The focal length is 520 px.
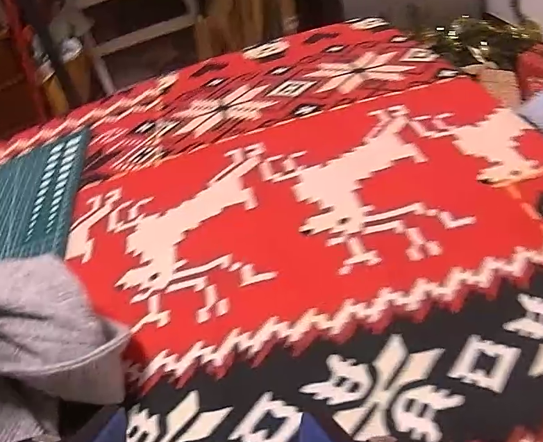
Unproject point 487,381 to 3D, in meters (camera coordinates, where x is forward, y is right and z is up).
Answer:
(0.193, 0.091, -0.063)

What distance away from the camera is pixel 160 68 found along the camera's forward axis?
194.2 centimetres

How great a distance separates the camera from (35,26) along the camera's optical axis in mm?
1516

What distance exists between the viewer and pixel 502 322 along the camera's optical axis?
0.214 meters

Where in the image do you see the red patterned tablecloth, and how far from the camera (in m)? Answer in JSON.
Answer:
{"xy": [371, 321], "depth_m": 0.233}

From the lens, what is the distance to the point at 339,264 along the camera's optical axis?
0.875ft

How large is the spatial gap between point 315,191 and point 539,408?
0.189 meters

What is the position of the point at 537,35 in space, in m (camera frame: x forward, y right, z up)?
(1.440, 0.864, 0.621)

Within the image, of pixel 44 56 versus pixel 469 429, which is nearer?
pixel 469 429

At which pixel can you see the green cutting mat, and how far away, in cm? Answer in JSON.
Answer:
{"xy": [10, 203], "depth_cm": 42.1}

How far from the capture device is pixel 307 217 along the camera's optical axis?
0.998 ft

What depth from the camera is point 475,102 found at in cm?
36.9

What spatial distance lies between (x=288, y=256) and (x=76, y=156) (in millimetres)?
268

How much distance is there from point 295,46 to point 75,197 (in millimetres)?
292

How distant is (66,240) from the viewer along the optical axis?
0.347 metres

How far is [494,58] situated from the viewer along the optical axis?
1.434 m

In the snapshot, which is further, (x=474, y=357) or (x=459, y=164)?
(x=459, y=164)

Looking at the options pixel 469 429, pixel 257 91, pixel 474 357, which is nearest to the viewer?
pixel 469 429

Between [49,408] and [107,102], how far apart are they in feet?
1.365
